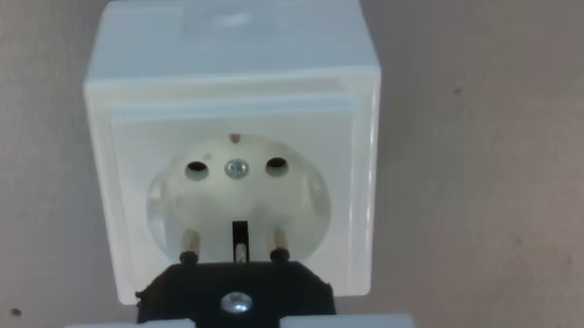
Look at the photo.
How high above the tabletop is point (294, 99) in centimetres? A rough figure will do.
Around 5 centimetres

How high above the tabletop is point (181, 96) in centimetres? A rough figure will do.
Around 5 centimetres

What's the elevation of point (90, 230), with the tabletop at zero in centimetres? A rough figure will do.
Around 0 centimetres

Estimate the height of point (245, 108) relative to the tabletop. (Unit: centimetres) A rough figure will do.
Around 5 centimetres

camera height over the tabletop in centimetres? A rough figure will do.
Around 18 centimetres

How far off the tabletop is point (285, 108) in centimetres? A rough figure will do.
Around 5 centimetres

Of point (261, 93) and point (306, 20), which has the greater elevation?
Point (261, 93)

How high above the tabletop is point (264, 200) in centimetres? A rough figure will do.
Around 3 centimetres

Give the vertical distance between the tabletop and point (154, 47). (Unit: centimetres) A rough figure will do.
Around 3 centimetres

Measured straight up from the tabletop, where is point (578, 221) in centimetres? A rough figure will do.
Around 0 centimetres

